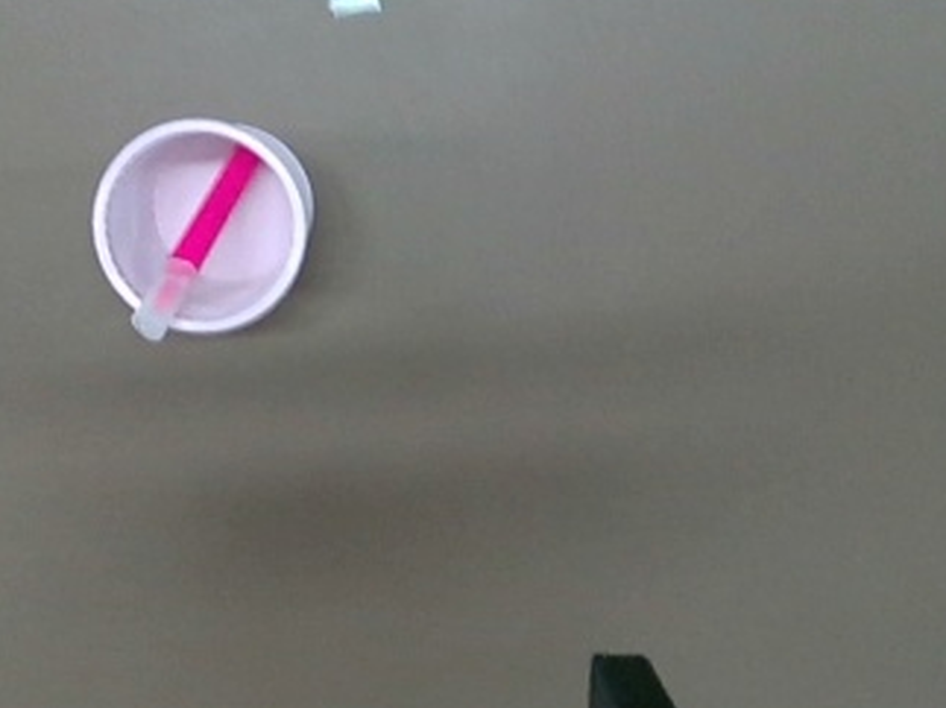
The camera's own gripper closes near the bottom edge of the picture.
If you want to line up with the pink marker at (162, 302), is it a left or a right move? left
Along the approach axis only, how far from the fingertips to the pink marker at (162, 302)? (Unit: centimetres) 32.9
